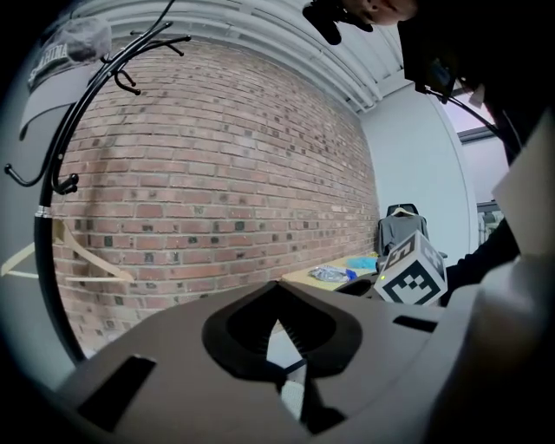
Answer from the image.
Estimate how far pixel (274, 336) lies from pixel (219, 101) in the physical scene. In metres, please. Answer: approximately 1.294 m
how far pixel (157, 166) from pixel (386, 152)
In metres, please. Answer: approximately 2.234 m
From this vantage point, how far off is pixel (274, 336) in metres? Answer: approximately 0.575 m
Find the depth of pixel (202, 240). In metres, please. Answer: approximately 0.465 m
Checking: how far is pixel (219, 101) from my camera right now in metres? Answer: approximately 0.514 m
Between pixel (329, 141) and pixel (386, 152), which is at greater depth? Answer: pixel (386, 152)
